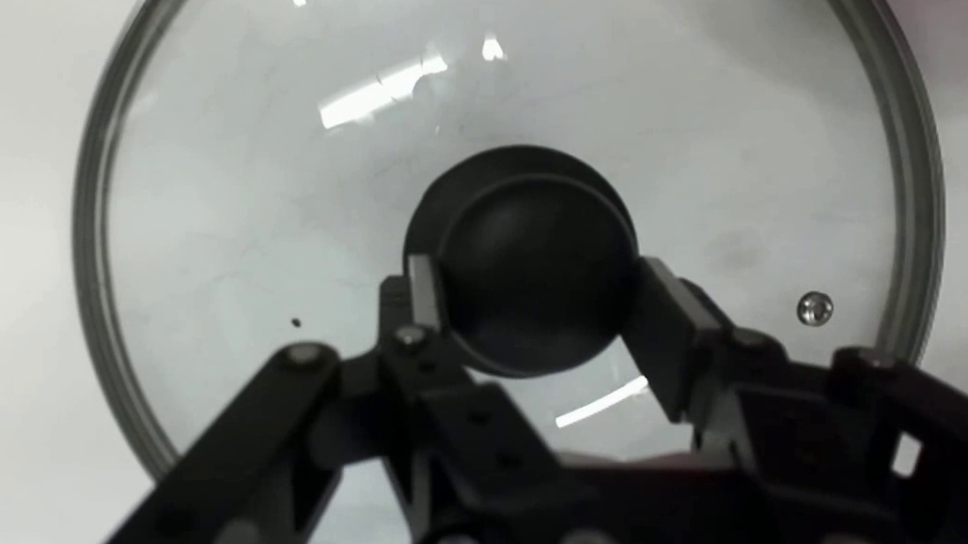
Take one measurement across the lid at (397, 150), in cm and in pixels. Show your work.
True size ≈ 24.6 cm
Edge pixels: (77, 200), (916, 70)
Apparent size = √((916 − 77)² + (200 − 70)²) = 849 px
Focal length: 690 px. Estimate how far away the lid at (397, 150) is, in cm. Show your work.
Distance = focal length × true size ÷ apparent size = 690 × 24.6 ÷ 849 = 20.0 cm
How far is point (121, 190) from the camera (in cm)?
20.2
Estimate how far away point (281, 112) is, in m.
0.200
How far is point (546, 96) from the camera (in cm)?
20.0
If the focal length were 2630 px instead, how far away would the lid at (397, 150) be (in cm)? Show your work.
Distance = focal length × true size ÷ apparent size = 2630 × 24.6 ÷ 849 = 76.2 cm
